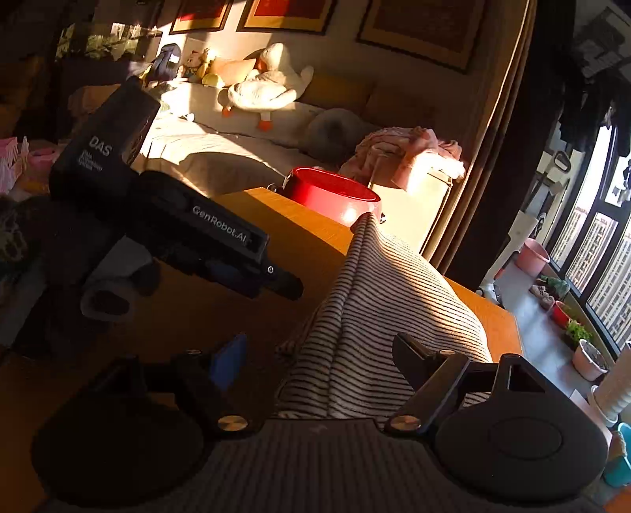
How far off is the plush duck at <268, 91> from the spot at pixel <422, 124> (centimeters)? 89.0
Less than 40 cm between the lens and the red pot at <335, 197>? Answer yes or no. no
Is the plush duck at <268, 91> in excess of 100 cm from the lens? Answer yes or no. yes
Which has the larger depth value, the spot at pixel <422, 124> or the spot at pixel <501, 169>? spot at pixel <422, 124>
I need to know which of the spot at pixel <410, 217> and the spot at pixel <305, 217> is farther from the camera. spot at pixel <410, 217>
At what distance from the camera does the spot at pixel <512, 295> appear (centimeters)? 201.6
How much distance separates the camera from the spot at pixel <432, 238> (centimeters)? 102.4
